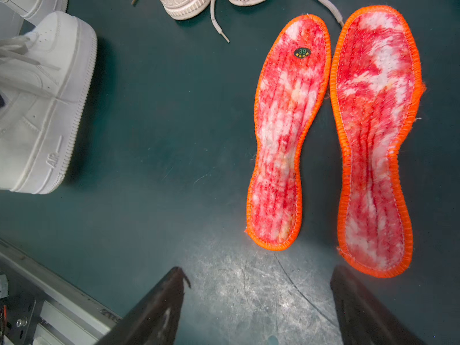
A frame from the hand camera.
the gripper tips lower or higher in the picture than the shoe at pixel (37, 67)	lower
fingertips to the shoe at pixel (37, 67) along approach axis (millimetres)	223
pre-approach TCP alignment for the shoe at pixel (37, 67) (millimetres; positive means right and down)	(-294, -87)
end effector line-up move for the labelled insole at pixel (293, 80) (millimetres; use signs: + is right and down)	(39, -75)
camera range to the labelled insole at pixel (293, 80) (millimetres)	211
